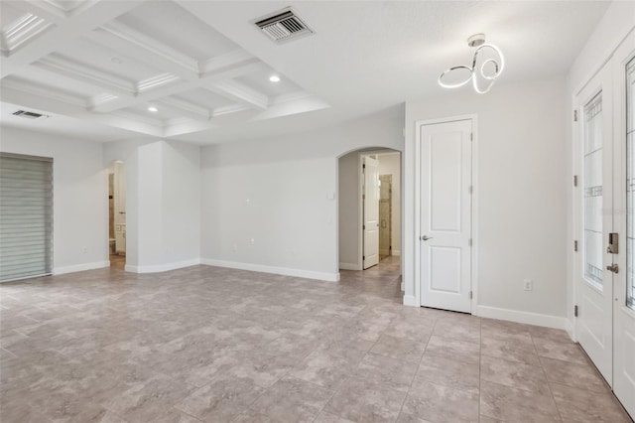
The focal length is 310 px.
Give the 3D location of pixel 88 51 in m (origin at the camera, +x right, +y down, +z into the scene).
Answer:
(-2.46, -1.72, 3.38)

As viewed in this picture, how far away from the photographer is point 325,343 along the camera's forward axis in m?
3.10

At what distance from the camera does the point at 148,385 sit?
2363 millimetres

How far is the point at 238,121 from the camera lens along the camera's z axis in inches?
211

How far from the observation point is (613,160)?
7.37 ft

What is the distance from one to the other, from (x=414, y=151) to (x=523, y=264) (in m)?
1.85

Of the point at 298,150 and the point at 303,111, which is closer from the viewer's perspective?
the point at 303,111

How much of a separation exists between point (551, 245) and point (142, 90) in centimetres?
542

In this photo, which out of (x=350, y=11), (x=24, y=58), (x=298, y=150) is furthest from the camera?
(x=298, y=150)

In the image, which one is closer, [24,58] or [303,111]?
[24,58]

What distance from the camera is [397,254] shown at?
28.3 ft

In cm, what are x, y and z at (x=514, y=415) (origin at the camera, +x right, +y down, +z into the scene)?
(127, 131, 203)

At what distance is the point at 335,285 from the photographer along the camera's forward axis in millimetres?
5391

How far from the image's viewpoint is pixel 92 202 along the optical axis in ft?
22.7

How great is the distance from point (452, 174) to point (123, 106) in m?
4.85

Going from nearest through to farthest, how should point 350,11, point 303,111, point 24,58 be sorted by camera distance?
point 350,11
point 24,58
point 303,111

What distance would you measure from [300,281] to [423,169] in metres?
2.94

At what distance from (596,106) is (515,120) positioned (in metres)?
0.97

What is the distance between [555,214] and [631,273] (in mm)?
1510

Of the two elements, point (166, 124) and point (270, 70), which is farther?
point (166, 124)

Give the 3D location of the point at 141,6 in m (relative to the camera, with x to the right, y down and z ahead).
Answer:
(-1.46, -1.69, 2.60)

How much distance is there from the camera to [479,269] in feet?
12.5

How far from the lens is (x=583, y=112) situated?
2.94 meters
